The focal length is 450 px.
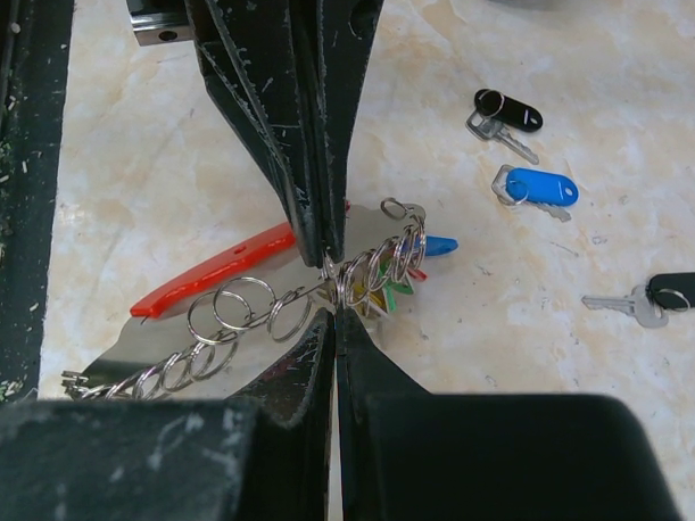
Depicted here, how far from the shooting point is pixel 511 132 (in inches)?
11.43

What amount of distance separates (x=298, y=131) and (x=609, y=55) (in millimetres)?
318

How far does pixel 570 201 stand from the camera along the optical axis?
277 mm

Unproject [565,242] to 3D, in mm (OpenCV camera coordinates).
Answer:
(133, -11, 269)

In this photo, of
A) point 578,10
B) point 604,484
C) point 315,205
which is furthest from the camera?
point 578,10

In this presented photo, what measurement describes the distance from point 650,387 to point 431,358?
0.419 feet

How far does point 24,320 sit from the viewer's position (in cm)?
22.8

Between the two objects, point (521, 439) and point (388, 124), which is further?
point (388, 124)

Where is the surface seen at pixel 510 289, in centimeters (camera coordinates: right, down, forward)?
(9.3, 1.7, 25.4)

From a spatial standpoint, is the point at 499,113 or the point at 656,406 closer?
the point at 656,406

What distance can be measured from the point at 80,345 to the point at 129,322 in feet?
0.082

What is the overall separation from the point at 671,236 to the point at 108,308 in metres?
0.336

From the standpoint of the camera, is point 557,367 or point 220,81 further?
point 557,367

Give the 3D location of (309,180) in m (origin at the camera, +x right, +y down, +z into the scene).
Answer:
(-0.011, -0.024, 0.132)

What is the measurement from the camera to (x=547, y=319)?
0.825ft

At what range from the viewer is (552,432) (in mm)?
33

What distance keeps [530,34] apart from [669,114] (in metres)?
0.116

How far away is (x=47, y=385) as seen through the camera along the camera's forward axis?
205 millimetres

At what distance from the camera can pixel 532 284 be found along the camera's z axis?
25.7cm

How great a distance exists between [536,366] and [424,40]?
0.226 meters

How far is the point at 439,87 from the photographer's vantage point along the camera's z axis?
0.295 meters

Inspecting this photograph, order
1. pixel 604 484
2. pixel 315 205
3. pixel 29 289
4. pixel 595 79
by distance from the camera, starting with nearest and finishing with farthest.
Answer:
pixel 604 484
pixel 315 205
pixel 29 289
pixel 595 79

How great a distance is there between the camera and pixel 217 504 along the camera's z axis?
29 millimetres
